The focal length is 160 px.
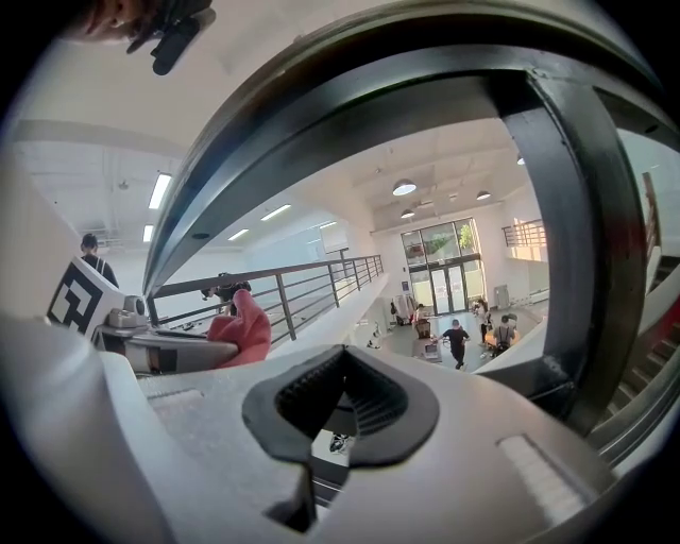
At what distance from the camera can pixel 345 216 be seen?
152.76 inches

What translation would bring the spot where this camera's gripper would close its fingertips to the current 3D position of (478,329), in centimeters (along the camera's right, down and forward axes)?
(482.5, 225.9, 438.8)

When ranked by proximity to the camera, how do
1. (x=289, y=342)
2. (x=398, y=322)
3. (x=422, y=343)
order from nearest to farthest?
(x=289, y=342) < (x=422, y=343) < (x=398, y=322)

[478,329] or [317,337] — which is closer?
[317,337]

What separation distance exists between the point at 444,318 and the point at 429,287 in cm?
153.5

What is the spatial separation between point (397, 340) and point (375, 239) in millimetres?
4374

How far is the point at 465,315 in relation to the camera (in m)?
5.784

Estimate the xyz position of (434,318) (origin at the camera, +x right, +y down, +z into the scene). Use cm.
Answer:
(403.9, 237.6, 645.2)

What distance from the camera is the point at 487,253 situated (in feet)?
17.639

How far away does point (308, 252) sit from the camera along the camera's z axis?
5051mm

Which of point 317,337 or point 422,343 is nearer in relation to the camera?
point 317,337

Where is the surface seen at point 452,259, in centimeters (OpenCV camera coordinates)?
(470.1, -26.1, 619.5)

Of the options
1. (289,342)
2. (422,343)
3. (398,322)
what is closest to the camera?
(289,342)

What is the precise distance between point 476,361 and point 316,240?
19.300 ft

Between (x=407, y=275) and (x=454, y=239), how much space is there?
2.633 metres

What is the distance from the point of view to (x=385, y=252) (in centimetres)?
700.9

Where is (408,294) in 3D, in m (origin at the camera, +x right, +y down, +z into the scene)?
(2.831, 1.291, 6.704)

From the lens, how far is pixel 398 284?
6.857 meters

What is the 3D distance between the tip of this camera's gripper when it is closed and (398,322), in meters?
7.502

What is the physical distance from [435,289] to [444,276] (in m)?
0.708

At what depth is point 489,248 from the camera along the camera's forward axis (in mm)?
5321

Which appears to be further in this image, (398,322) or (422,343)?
(398,322)

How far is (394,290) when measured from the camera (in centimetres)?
692.5

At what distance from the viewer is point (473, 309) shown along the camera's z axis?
5.871 m

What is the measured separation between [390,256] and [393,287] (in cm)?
139.6

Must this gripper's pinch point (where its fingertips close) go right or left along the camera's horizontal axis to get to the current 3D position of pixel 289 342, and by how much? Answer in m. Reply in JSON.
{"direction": "left", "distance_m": 0.607}

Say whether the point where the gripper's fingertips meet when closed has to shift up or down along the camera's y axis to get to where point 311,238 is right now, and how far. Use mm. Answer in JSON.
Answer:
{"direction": "up", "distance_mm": 930}
